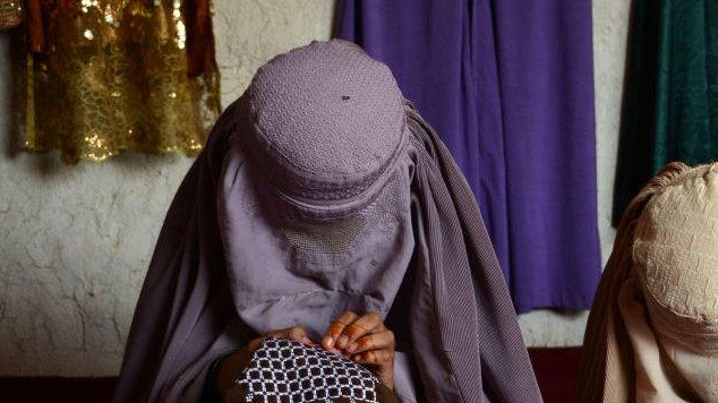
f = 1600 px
Please tell me the depth of the embroidered fabric piece at pixel column 305, row 377 as seen from the camera.
Roughly 206 centimetres from the viewpoint.
